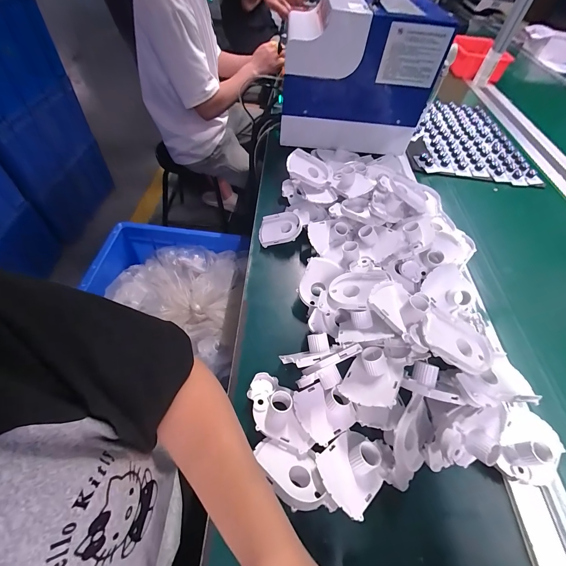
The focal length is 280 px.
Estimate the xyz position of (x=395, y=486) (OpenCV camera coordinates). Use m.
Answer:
(0.129, 0.233, 0.327)

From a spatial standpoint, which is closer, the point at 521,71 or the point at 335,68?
the point at 335,68

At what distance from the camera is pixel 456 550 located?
0.307 meters

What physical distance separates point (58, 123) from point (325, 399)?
131.1 centimetres

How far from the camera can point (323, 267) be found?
476 mm

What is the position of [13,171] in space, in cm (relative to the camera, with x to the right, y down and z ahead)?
(-101.8, -42.2, 107.5)

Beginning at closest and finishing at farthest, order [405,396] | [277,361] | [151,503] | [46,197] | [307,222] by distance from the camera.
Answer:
[151,503] < [405,396] < [277,361] < [307,222] < [46,197]

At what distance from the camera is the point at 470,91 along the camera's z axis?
44.74 inches

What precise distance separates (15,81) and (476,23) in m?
2.352

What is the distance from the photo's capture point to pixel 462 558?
303mm

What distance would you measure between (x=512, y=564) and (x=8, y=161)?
1632mm

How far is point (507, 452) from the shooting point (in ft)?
1.163

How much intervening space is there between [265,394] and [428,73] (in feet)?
2.264

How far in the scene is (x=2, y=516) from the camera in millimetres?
154

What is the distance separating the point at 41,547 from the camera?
0.564 ft

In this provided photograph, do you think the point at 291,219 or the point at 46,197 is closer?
the point at 291,219

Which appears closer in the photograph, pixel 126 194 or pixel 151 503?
pixel 151 503

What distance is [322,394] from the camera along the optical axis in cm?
37.6

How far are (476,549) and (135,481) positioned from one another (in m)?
0.362

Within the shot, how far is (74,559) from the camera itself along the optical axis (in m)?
0.187

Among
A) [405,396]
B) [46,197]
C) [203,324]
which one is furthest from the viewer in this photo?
[46,197]

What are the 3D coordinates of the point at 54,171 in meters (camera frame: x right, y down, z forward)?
(-0.913, -0.446, 1.140)

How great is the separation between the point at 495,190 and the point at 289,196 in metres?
0.527
